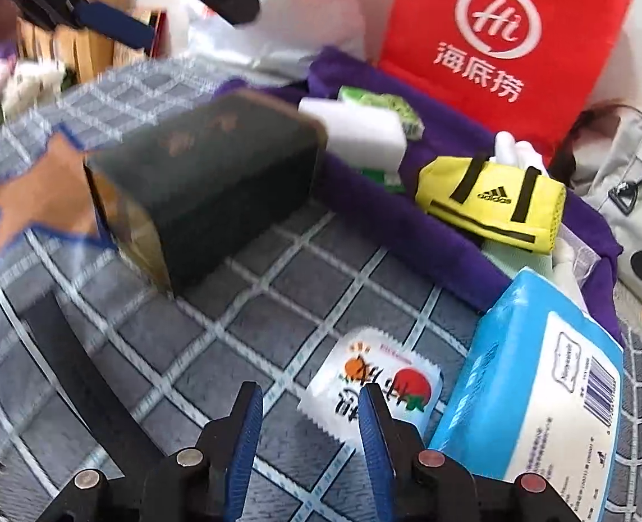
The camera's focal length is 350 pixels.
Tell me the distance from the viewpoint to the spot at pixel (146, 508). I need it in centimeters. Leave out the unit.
4.9
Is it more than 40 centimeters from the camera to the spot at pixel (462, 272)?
no
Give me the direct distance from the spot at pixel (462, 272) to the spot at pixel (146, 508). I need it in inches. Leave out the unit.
7.6
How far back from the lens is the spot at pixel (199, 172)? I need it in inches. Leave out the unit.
5.8
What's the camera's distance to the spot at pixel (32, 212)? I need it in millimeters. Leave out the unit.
190
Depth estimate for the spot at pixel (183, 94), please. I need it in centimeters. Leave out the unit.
32.2
